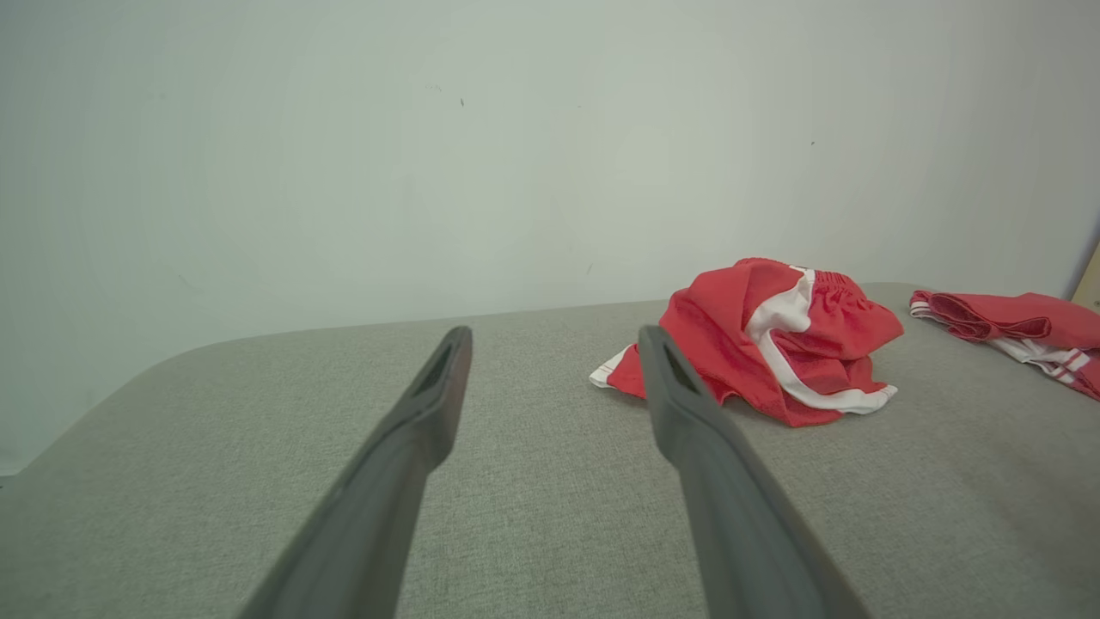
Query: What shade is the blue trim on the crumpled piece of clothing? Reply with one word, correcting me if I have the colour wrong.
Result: White
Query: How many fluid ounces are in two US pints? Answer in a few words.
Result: 32 fluid ounces
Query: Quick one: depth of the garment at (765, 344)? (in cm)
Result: roughly 30.5 cm
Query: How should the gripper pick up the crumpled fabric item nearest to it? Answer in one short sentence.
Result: Pinch a raised fold gently and lift it slowly straight up.
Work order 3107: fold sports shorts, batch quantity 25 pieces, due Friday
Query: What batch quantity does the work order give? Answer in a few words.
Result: 25 pieces
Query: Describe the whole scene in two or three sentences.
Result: A crumpled red and white garment lies on a grey fabric-like surface, with a second red and white one folded near the right edge. A plain pale wall stands behind them. Two blurry gripper fingers reach in from the bottom of the view.
